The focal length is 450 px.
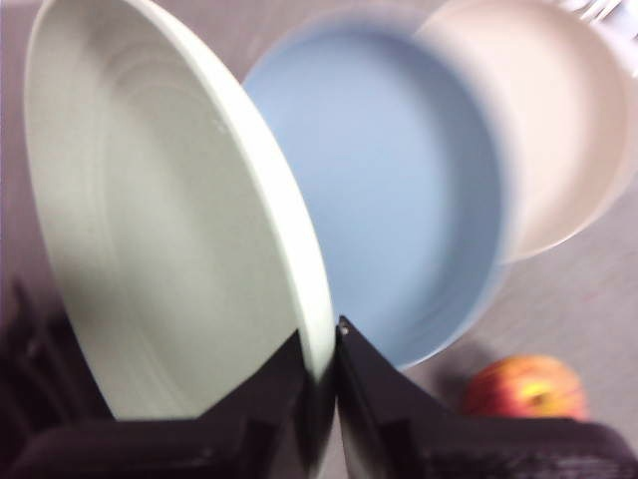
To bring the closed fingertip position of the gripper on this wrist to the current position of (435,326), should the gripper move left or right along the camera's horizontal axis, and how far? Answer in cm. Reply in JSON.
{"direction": "right", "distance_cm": 5.7}

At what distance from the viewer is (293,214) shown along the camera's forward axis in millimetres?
100

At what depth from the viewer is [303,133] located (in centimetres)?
28.3

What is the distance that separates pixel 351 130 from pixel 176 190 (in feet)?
0.417

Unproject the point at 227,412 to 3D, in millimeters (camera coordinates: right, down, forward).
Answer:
(-17, 30, 80)

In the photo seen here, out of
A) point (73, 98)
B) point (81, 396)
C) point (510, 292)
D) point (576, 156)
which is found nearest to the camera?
point (73, 98)

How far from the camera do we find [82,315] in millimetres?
230

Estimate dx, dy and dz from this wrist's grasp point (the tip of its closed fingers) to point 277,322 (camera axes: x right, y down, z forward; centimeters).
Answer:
(-1.6, 0.1, 2.0)

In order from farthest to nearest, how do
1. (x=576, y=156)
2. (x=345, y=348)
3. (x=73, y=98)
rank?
(x=576, y=156)
(x=73, y=98)
(x=345, y=348)

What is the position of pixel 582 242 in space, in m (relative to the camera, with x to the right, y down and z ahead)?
(0.257, 0.003, 0.457)

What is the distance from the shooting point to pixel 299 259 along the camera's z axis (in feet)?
0.317

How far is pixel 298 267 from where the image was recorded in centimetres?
9.5

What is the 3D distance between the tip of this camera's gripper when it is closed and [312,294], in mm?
37

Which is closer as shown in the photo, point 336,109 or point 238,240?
point 238,240

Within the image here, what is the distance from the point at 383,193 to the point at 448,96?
0.062 metres

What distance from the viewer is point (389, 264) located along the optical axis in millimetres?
258

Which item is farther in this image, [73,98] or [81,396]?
[81,396]

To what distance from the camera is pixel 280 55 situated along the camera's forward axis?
27.7 centimetres

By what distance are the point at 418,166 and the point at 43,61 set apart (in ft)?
0.577

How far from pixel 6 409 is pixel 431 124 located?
28.0 cm

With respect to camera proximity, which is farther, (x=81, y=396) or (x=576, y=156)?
(x=576, y=156)

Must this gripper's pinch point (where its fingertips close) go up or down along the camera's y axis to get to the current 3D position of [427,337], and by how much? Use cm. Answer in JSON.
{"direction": "down", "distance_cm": 2.5}

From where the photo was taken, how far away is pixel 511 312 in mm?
388

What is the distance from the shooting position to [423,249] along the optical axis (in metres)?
0.244

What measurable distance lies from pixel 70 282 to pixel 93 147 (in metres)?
0.073

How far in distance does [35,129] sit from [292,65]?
0.145 meters

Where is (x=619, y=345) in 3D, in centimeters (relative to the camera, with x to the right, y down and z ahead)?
(25.9, 9.4, 40.3)
